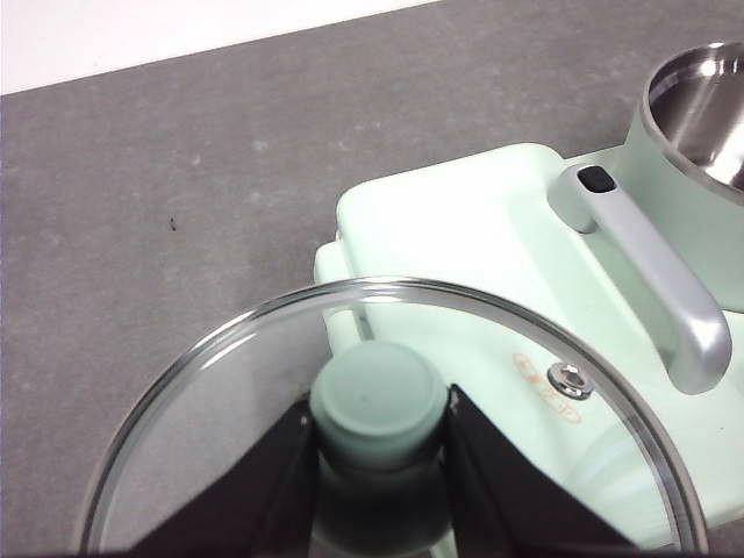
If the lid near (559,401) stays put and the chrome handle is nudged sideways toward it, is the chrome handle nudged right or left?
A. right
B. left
B
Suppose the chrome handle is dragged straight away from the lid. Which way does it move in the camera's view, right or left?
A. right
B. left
A
